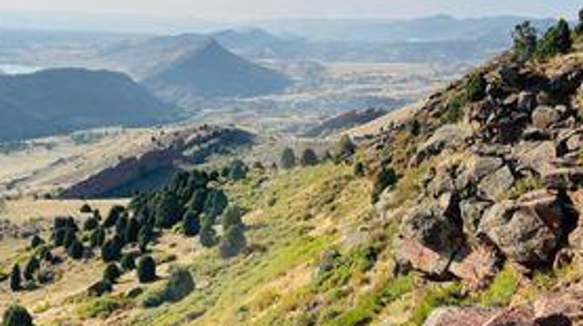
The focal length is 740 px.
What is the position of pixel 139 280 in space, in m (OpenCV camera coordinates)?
(-13.98, 10.74, 68.53)

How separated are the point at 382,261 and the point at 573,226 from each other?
11.5 metres

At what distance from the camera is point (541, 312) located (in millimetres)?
15150

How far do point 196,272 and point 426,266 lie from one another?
4195 centimetres

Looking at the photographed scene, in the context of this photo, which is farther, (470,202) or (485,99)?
(485,99)

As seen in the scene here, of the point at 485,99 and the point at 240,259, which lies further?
the point at 240,259

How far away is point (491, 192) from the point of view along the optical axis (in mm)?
26668

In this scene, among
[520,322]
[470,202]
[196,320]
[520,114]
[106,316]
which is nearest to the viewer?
[520,322]

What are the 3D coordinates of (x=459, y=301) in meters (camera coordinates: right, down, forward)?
(5.01, 4.13, 23.44)

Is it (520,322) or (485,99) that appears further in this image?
(485,99)

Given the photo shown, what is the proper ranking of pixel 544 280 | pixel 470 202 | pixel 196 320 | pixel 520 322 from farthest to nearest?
pixel 196 320 → pixel 470 202 → pixel 544 280 → pixel 520 322

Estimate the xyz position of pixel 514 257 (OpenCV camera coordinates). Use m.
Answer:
(6.49, 2.72, 22.86)

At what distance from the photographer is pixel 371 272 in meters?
32.8

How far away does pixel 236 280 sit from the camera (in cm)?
5271

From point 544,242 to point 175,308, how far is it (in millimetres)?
36007

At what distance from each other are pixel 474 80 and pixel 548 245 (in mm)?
32427

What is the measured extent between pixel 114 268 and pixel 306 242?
2840 centimetres

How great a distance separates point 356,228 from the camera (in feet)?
142

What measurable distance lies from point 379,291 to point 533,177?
6877mm

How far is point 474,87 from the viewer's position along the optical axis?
4739 cm

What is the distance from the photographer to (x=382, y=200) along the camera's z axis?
42.9 meters

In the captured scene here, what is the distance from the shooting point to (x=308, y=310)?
32300 millimetres

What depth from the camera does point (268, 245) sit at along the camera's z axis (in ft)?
202
